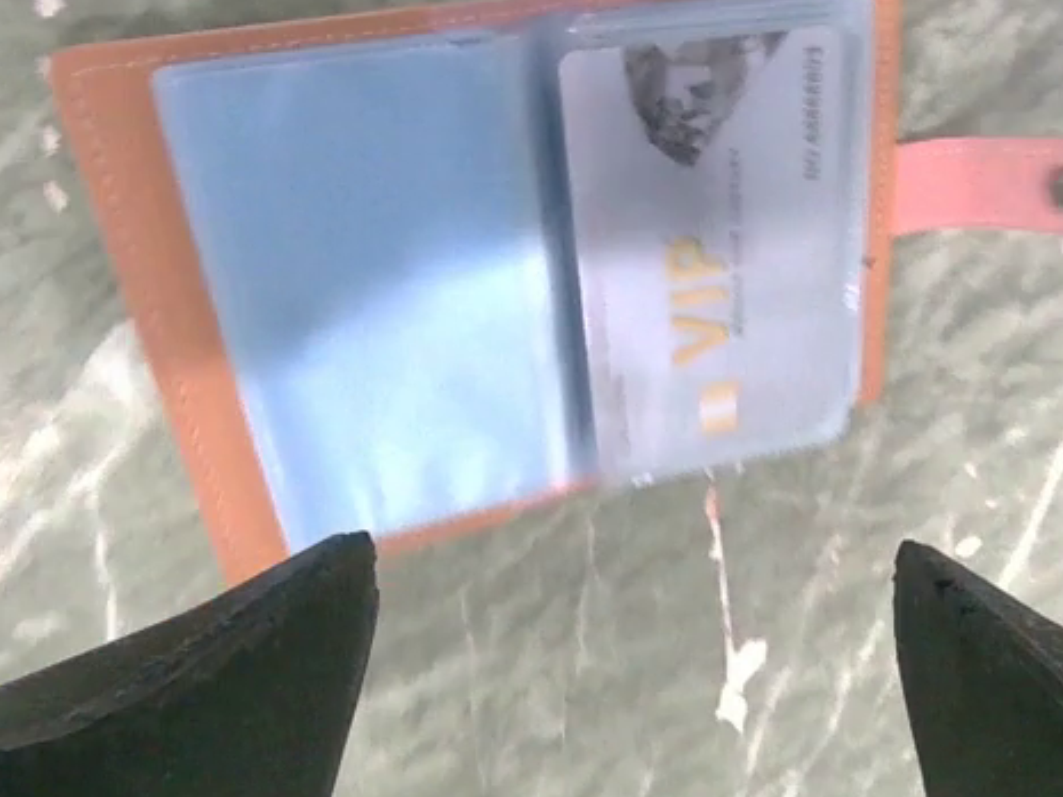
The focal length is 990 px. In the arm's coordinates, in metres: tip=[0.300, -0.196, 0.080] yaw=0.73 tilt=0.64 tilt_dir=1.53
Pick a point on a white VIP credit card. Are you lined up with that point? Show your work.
White VIP credit card: at (712, 138)
Going straight down, the gripper lands at: (502, 410)
Gap right in the picture ≈ 0.040 m
Gap up in the picture ≈ 0.053 m
Picture right, in the arm's axes = (cos(yaw), sin(yaw)) = (cos(0.73), sin(0.73)) = (0.745, 0.667)
Picture up, in the arm's axes = (-sin(yaw), cos(yaw)) = (-0.667, 0.745)
Move = gap right × picture right + gap up × picture up = 0.040 × (0.745, 0.667) + 0.053 × (-0.667, 0.745) = (-0.006, 0.066) m
Target = tip + move = (0.300, -0.196) + (-0.006, 0.066) = (0.294, -0.130) m
Distance to move = √((-0.006)² + 0.066²) = 0.066 m
Lined up (within 0.02 m)? 0.066 ≥ 0.02, so no
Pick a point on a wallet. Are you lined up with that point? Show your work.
Wallet: at (501, 224)
Going straight down, the gripper lands at: (502, 410)
Gap right in the picture ≈ 0.001 m
Gap up in the picture ≈ 0.038 m
Picture right, in the arm's axes = (cos(yaw), sin(yaw)) = (cos(0.73), sin(0.73)) = (0.745, 0.667)
Picture up, in the arm's axes = (-sin(yaw), cos(yaw)) = (-0.667, 0.745)
Move = gap right × picture right + gap up × picture up = 0.001 × (0.745, 0.667) + 0.038 × (-0.667, 0.745) = (-0.025, 0.029) m
Target = tip + move = (0.300, -0.196) + (-0.025, 0.029) = (0.275, -0.167) m
Distance to move = √((-0.025)² + 0.029²) = 0.038 m
Lined up (within 0.02 m)? 0.038 ≥ 0.02, so no
